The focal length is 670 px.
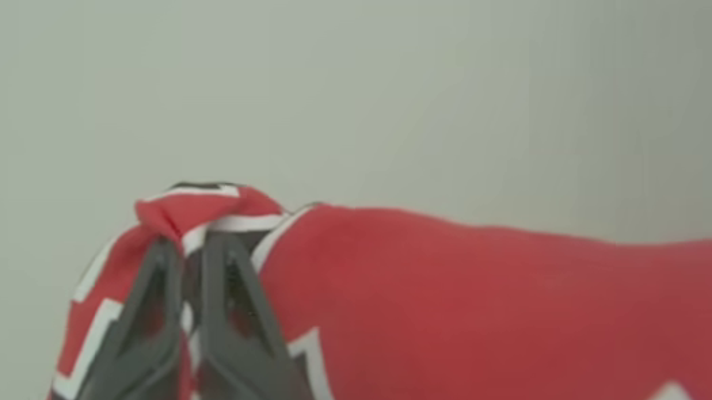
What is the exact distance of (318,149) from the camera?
1.743 feet

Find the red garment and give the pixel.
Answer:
(507, 345)

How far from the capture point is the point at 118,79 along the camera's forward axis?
16.38 inches

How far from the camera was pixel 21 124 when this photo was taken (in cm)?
38.0

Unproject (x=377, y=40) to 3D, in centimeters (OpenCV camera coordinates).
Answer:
(1.5, -12.6, 54.8)

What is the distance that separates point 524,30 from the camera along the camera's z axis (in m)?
0.62

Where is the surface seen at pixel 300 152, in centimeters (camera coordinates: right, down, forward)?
(-4.3, -3.7, 52.2)

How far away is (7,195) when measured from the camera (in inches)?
14.80

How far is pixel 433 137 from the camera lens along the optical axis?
61.0cm

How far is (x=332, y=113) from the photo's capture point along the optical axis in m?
0.53

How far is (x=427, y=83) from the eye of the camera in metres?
0.59

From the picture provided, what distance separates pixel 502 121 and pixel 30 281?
434 mm
